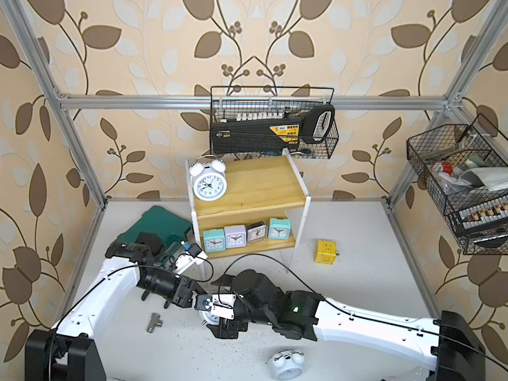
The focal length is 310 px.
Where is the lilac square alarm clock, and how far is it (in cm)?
(235, 235), 86.1 cm
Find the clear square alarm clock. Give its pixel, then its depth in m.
(255, 232), 0.875 m
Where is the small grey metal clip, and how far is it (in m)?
(155, 321), 0.899 m
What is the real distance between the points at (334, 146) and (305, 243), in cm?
36.2
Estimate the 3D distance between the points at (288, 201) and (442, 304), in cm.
66.3
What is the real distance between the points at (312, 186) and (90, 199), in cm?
87.5
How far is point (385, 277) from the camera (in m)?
1.010
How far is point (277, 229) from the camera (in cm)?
88.4
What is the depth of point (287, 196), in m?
0.775
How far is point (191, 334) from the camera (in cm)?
89.2
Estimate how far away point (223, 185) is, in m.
0.734
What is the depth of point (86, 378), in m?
0.417
